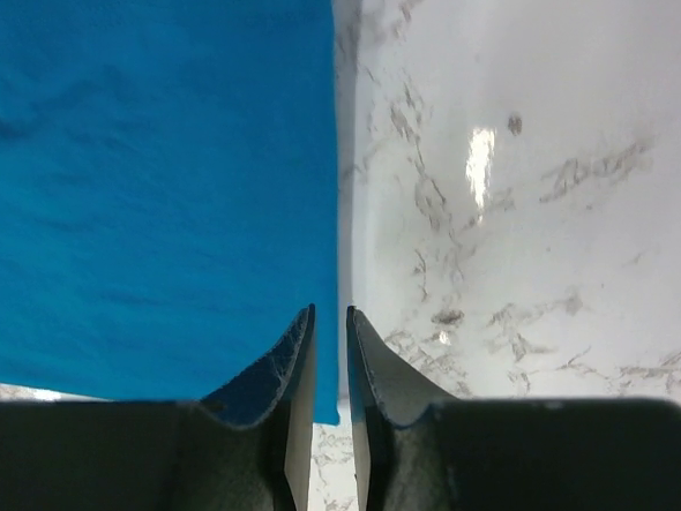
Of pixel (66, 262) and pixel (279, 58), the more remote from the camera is pixel (66, 262).
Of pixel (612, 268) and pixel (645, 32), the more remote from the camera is pixel (612, 268).
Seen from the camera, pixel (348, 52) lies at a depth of sixteen centimetres.
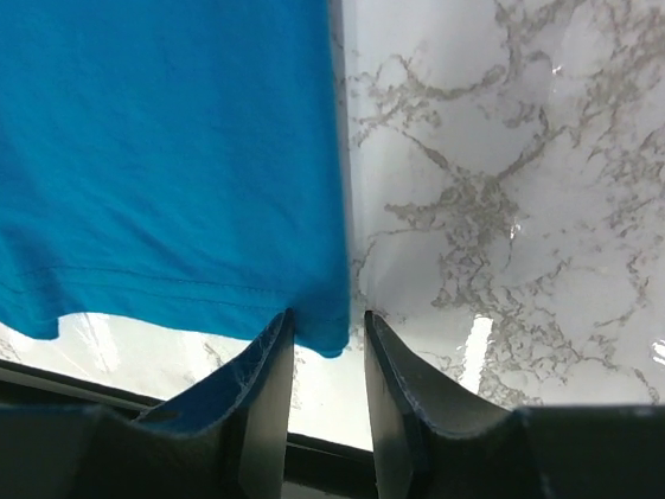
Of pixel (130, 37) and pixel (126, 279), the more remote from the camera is pixel (126, 279).
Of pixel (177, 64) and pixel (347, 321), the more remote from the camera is pixel (347, 321).
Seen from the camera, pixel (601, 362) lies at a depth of fourteen centimetres.
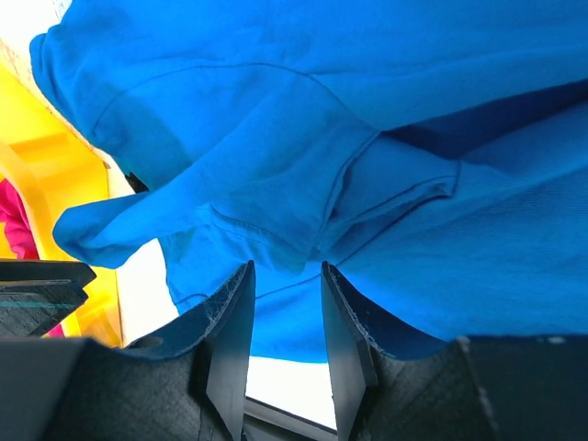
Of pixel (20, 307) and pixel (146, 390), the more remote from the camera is pixel (20, 307).
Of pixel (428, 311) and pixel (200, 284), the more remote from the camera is pixel (200, 284).
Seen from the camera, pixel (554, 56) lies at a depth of nine centimetres.
